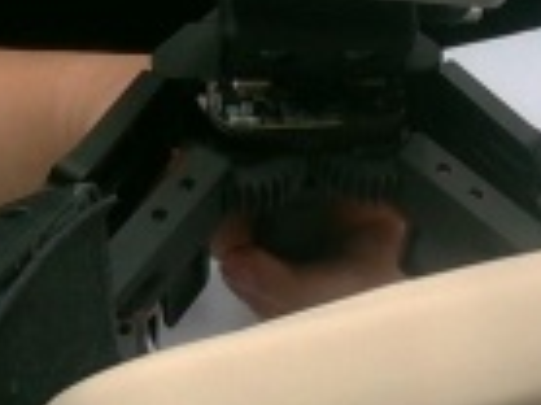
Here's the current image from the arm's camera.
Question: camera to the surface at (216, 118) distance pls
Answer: Roughly 20.2 cm from the viewpoint.

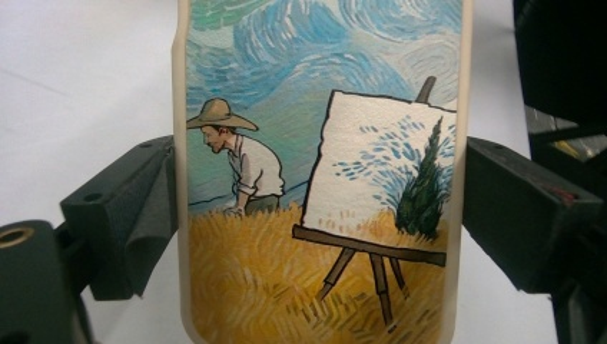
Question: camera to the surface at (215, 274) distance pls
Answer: Roughly 8.2 cm from the viewpoint.

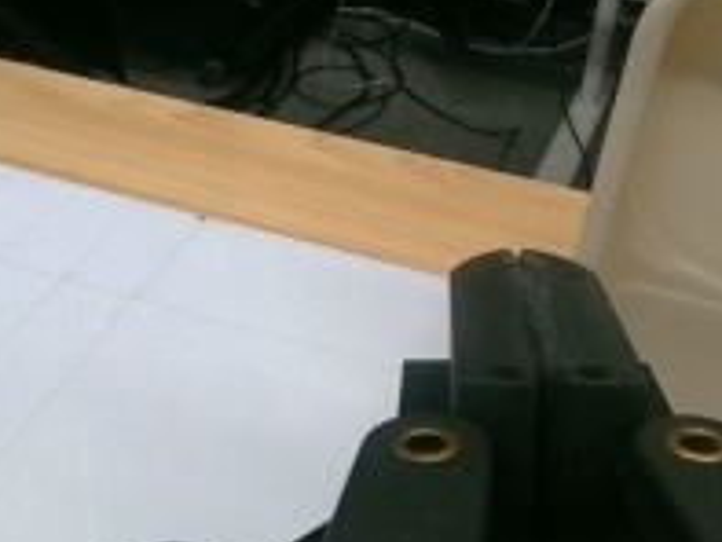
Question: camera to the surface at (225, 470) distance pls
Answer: Roughly 24.5 cm from the viewpoint.

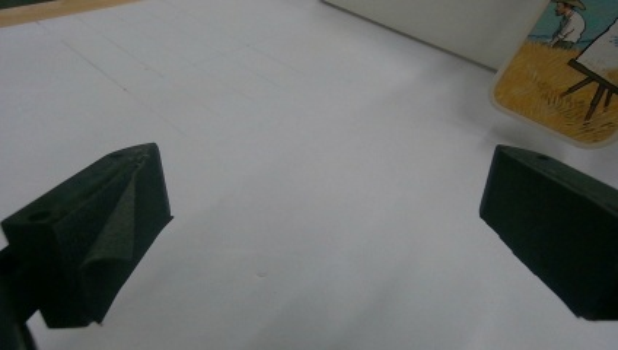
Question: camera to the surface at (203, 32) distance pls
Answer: Roughly 31.8 cm from the viewpoint.

